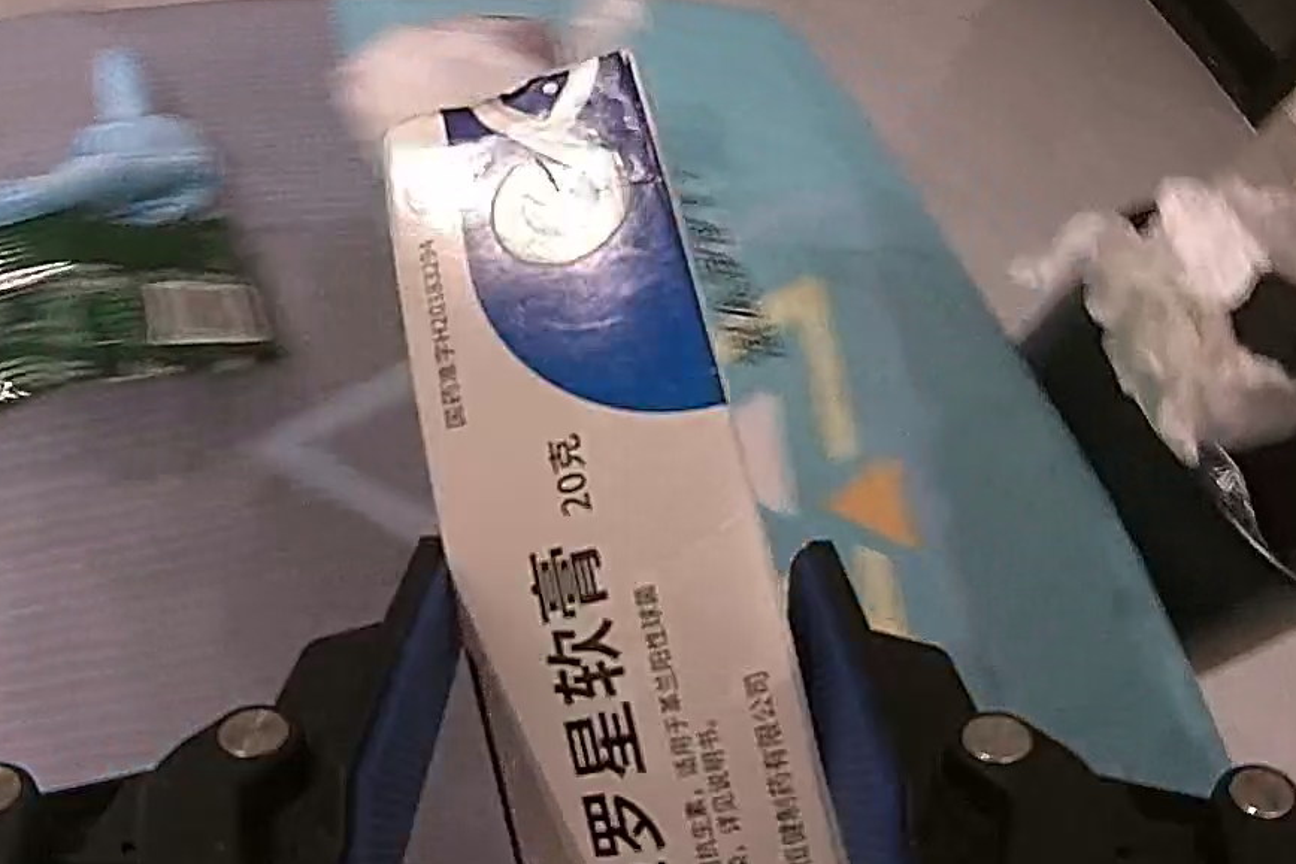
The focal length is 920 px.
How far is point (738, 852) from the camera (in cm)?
9.5
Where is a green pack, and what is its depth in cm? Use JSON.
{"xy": [45, 314], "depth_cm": 22.0}
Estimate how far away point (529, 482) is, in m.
0.115
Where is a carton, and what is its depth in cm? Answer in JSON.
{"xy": [600, 512], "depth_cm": 11.2}
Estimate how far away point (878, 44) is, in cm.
118.7
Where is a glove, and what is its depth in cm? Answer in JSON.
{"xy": [121, 154], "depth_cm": 24.9}
